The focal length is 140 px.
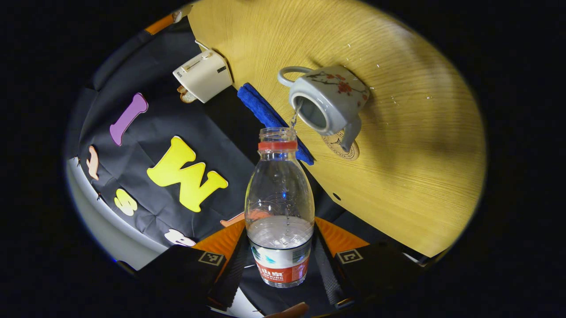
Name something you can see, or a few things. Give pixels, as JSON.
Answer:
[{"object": "round coaster", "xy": [353, 154]}, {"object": "white flowered teapot", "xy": [329, 96]}, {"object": "clear water bottle", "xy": [279, 207]}]

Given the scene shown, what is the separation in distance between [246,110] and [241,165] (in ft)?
0.856

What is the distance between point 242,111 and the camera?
52.9cm

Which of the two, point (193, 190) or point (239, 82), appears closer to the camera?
point (239, 82)

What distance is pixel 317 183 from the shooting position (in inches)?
27.43

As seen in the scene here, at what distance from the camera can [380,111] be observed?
126 mm

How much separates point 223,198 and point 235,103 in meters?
0.479

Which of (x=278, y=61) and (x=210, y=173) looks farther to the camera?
(x=210, y=173)

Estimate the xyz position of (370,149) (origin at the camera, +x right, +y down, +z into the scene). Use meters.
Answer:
(0.145, -0.025, 0.199)

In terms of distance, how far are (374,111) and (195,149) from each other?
24.05 inches

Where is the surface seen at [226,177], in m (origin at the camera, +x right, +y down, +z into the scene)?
(-0.242, 0.075, 0.576)

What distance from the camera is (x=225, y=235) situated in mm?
95

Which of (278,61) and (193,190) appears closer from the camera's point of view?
(278,61)

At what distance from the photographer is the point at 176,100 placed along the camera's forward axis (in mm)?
435

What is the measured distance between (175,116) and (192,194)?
1.354 ft

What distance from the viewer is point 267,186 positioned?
0.312 feet

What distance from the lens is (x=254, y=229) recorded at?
9.3 cm

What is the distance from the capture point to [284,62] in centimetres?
18.4
